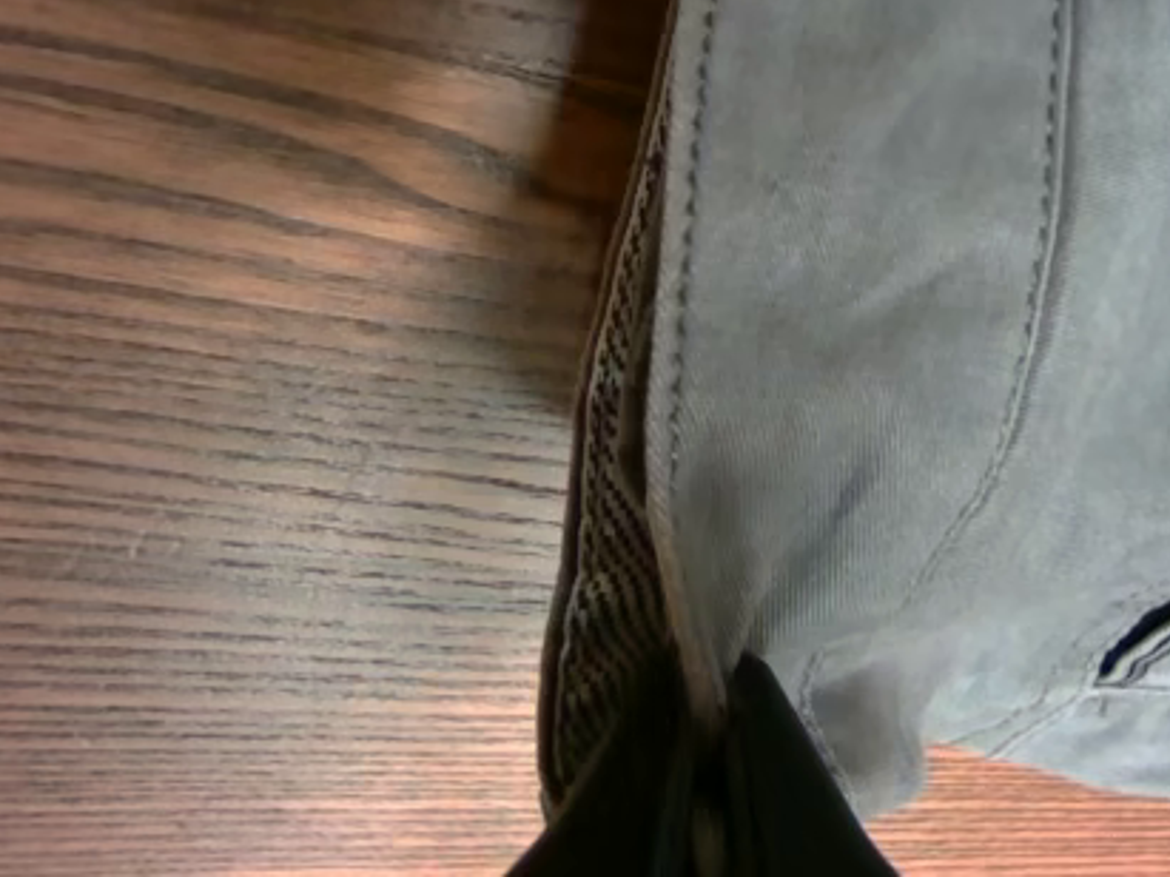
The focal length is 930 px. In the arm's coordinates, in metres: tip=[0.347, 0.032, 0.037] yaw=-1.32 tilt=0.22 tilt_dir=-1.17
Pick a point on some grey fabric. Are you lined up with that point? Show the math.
Grey fabric: at (1131, 405)
Where the gripper would land: (673, 583)
Gap right in the picture ≈ 0.081 m
Gap up in the picture ≈ 0.003 m
Picture right, in the arm's axes = (cos(yaw), sin(yaw)) = (cos(-1.32), sin(-1.32)) = (0.248, -0.969)
Picture up, in the arm's axes = (-sin(yaw), cos(yaw)) = (0.969, 0.248)
Move = gap right × picture right + gap up × picture up = 0.081 × (0.248, -0.969) + 0.003 × (0.969, 0.248) = (0.023, -0.078) m
Goal = tip + move = (0.347, 0.032) + (0.023, -0.078) = (0.370, -0.046) m
Distance to move = √(0.023² + (-0.078)²) = 0.081 m
Lined up (within 0.02 m)? 0.081 ≥ 0.02, so no
